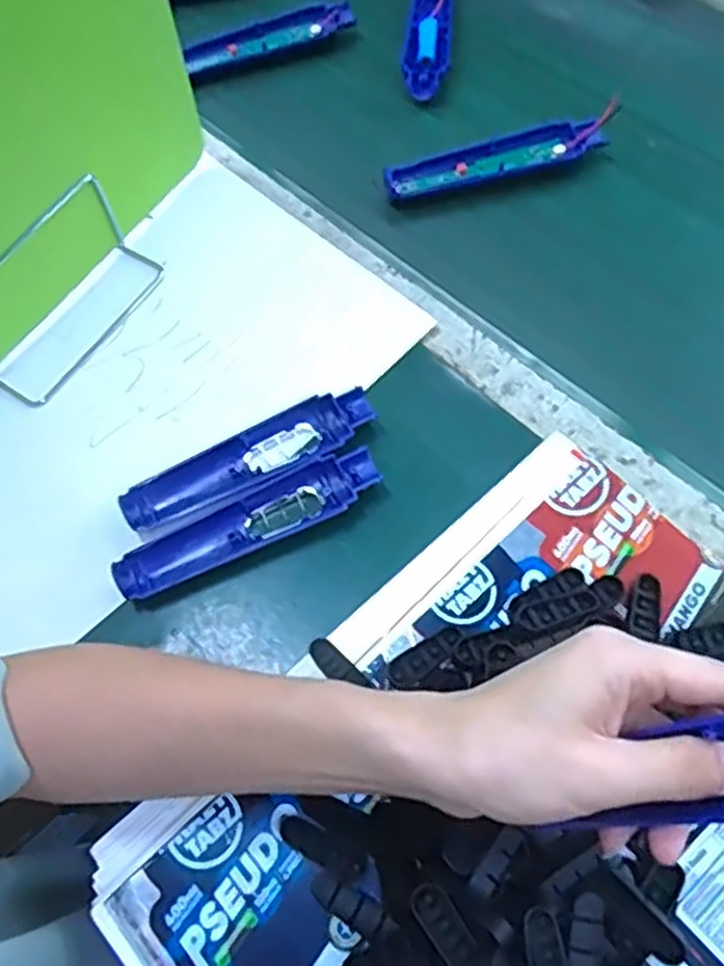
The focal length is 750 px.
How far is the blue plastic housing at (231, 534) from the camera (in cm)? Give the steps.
Edges: (117, 586), (375, 467)
True size ~ 17.7 cm
Apparent size = sqrt((375 - 117)**2 + (586 - 467)**2) = 284 px
Depth = focal length * true size / apparent size = 750 * 17.7 / 284 = 46.7 cm
